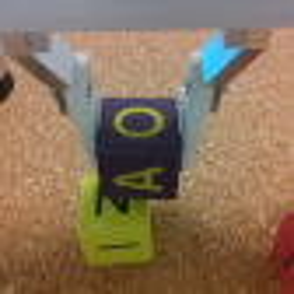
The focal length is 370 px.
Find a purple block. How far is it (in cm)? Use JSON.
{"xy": [138, 148], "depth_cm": 16.7}
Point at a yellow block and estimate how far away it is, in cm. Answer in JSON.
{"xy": [113, 236], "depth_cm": 17.3}
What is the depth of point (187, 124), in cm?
16.8
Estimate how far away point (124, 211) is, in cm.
17.4
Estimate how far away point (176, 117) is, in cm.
17.7
